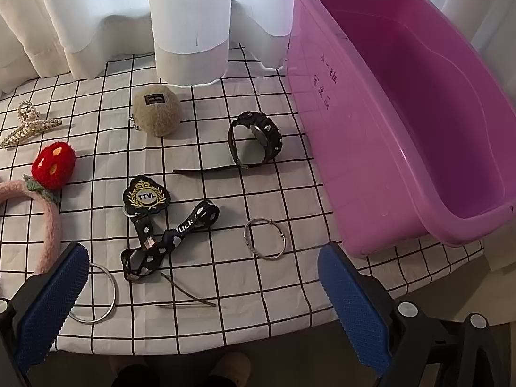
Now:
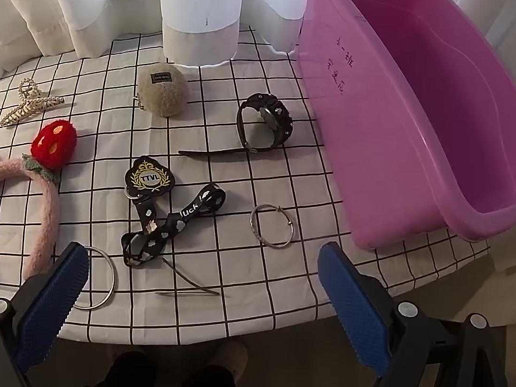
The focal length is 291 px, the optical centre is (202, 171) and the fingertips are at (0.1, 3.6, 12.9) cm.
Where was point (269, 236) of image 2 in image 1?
[262, 248]
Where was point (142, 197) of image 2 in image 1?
[140, 214]
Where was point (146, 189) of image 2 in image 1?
[143, 207]
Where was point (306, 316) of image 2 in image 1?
[300, 323]
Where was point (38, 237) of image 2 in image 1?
[41, 254]
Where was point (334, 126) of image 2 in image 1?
[323, 139]
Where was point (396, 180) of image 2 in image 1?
[380, 190]
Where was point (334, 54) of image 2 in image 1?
[319, 70]
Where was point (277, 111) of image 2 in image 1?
[266, 128]
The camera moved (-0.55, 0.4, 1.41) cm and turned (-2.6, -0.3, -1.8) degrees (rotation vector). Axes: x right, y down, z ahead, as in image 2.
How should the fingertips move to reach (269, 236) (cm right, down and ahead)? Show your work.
Match in image 1: (262, 248)
Lens distortion: small
With the camera's turn undone = (262, 248) rotated by (2.6, 0.3, 1.8) degrees = (261, 236)
Shift in x = 261 - 269 = -8 px, too small to triangulate
Depth by eye: about 30.6 cm
Right of the camera: about 7.3 cm
Down from the camera: about 7.1 cm
From the fingertips = (right, down, depth) - fingertips = (7.3, 7.1, 30.6) - (0.1, 3.6, 12.9) = (7.2, 3.5, 17.7) cm
Between the fingers? no
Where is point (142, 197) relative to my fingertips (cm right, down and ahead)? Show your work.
Match in image 1: (140, 214)
Lens distortion: small
With the camera's turn undone = (140, 214) rotated by (2.6, 0.3, 1.8) degrees = (141, 199)
Shift in y = 199 - 197 = 2 px, too small to triangulate
Depth by eye: about 31.7 cm
Right of the camera = (x - centre x) * depth / focal length = (142 - 202) * 31.7 / 291 = -6.5 cm
Down from the camera = (y - centre y) * depth / focal length = (197 - 171) * 31.7 / 291 = 2.8 cm
From the fingertips = (right, down, depth) - fingertips = (-6.5, 2.8, 31.7) - (0.1, 3.6, 12.9) = (-6.6, -0.8, 18.8) cm
Between the fingers? no
